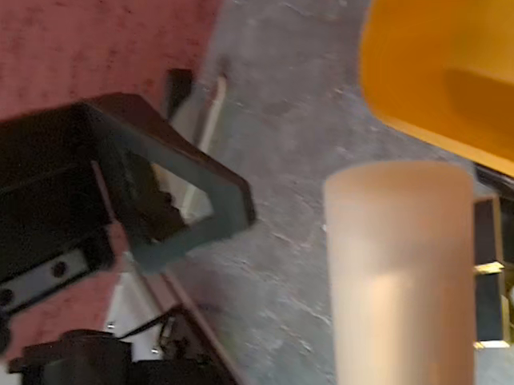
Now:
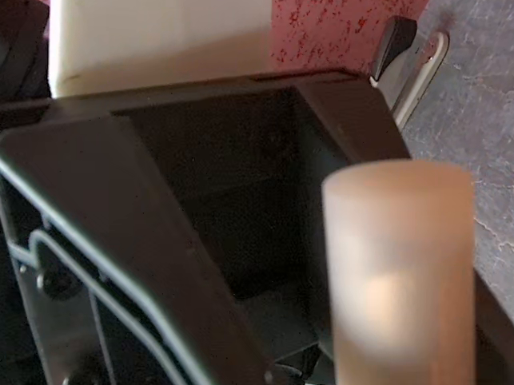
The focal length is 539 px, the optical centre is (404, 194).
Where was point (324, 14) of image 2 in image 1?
[105, 81]
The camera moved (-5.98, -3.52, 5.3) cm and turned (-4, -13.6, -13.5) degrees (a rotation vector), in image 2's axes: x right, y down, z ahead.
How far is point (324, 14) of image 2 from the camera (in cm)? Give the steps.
Match in image 1: (105, 81)
Lens distortion: small, but non-square pixels can throw off triangulation
Depth by eye ≈ 65.1 cm
